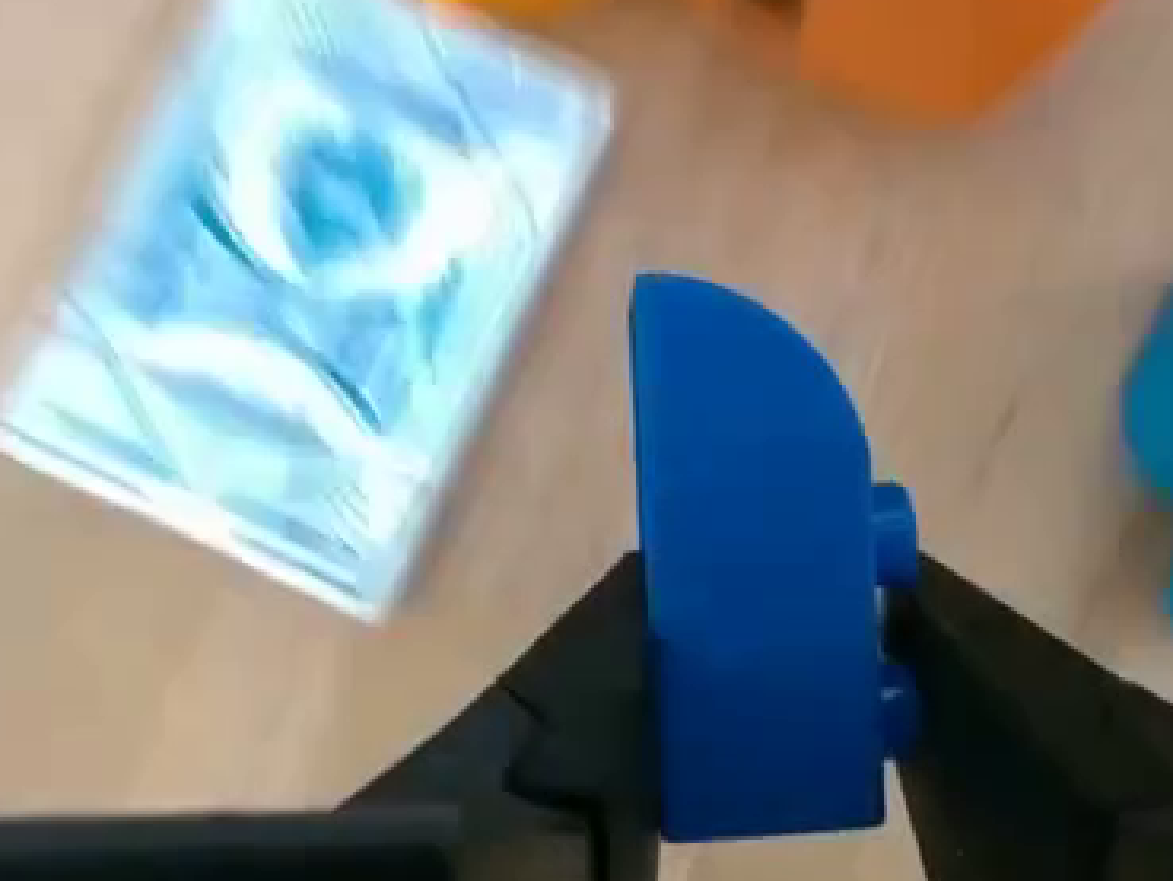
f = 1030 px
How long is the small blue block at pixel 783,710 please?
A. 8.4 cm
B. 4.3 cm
B. 4.3 cm
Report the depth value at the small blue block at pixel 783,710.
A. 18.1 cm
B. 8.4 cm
B. 8.4 cm
